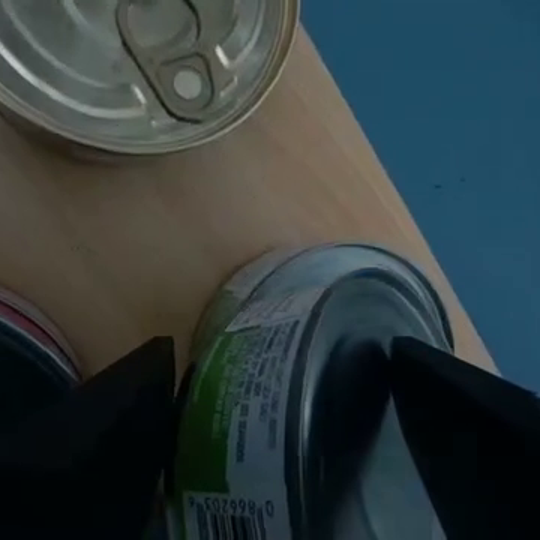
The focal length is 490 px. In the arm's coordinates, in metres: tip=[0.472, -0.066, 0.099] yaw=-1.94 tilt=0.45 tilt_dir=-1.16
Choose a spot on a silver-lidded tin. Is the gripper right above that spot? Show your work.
Silver-lidded tin: pixel (132, 75)
Going straight down, the gripper lands at: (287, 355)
Gap right in the image ≈ -0.032 m
Gap up in the image ≈ 0.064 m
Image right, in the arm's axes = (cos(yaw), sin(yaw)) = (cos(-1.94), sin(-1.94)) = (-0.361, -0.933)
Image up, in the arm's axes = (-sin(yaw), cos(yaw)) = (0.933, -0.361)
Move = gap right × image right + gap up × image up = -0.032 × (-0.361, -0.933) + 0.064 × (0.933, -0.361) = (0.071, 0.007) m
Target = tip + move = (0.472, -0.066) + (0.071, 0.007) = (0.543, -0.059) m
Distance to move = √(0.071² + 0.007²) = 0.071 m
Lined up (within 0.02 m)? 0.071 ≥ 0.02, so no
